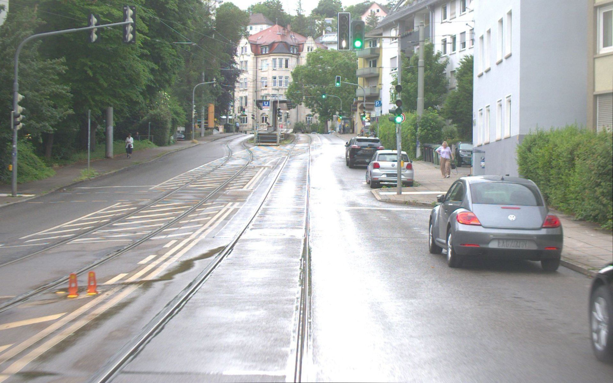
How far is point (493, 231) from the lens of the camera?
55.3ft

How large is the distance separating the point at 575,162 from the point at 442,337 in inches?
780

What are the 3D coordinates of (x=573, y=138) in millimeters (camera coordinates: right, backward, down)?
(7552, -30732, -1384)

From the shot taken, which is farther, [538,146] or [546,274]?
[538,146]

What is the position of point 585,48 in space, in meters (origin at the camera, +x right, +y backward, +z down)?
(9.40, -36.55, -4.60)

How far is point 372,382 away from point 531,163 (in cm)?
2627

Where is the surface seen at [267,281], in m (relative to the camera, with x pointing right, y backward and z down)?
(-0.51, -14.98, 1.27)

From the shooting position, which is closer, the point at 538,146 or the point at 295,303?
the point at 295,303

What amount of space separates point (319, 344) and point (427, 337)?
120cm

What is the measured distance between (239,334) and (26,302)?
3.71 metres

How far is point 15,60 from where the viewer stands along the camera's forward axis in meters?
41.4

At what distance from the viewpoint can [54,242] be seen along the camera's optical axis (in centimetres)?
2132

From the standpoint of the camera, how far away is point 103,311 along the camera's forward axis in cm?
1203

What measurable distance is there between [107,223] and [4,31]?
55.9 ft

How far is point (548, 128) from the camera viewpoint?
3660 centimetres

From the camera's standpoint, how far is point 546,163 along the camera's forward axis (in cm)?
3213

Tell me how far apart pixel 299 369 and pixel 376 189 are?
31.6 meters

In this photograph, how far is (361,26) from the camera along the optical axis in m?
37.3

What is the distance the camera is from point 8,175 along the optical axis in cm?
4337

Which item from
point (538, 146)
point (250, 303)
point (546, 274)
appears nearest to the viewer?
point (250, 303)

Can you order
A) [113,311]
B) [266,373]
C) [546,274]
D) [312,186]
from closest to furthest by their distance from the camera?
[266,373]
[113,311]
[546,274]
[312,186]

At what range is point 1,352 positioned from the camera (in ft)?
30.4

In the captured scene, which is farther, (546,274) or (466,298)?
(546,274)
